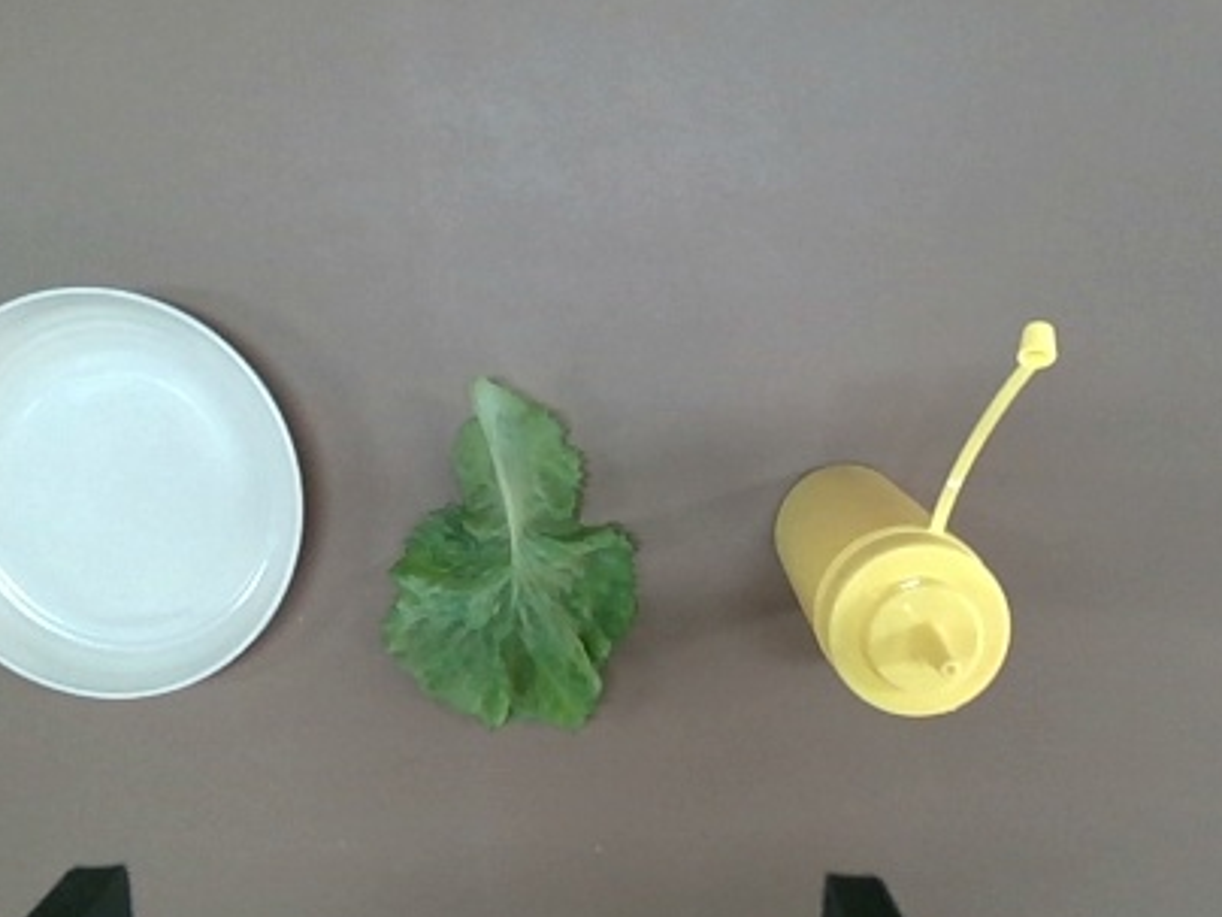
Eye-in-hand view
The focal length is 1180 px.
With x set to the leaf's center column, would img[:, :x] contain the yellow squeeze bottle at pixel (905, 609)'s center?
no
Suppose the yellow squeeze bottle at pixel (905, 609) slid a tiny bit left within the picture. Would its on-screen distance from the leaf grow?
no
